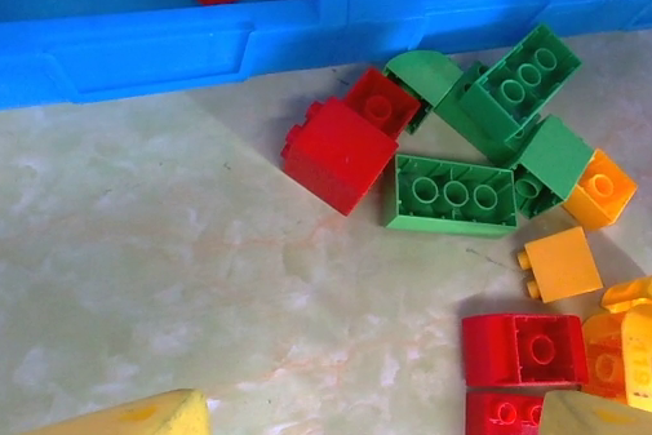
The gripper's remaining advance to be level with the green brick located at (513, 91) is 18.6 cm.
I need to move sideways to line up with the green brick located at (513, 91), and the move is 6.8 cm to the right.
Relative to where the jaws point in the wrist view, the green brick located at (513, 91) is 0.8 cm up.
In the left-right direction, the green lego located at (429, 194) is displaced from the claw by 2.5 cm to the right.
